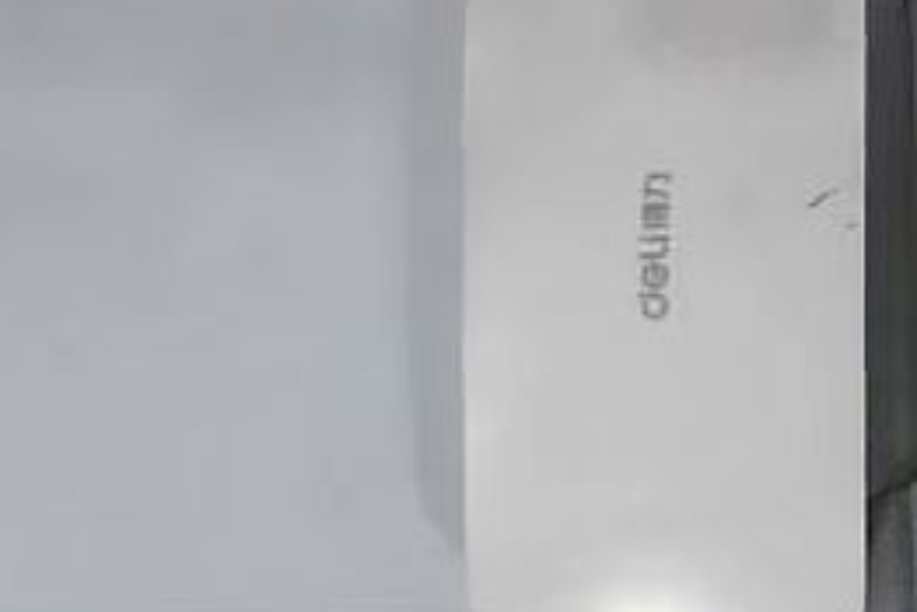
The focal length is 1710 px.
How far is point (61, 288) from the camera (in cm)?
31.1
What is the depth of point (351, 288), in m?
0.300
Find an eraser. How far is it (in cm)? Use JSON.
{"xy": [666, 264], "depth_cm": 25.3}
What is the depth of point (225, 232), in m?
0.305
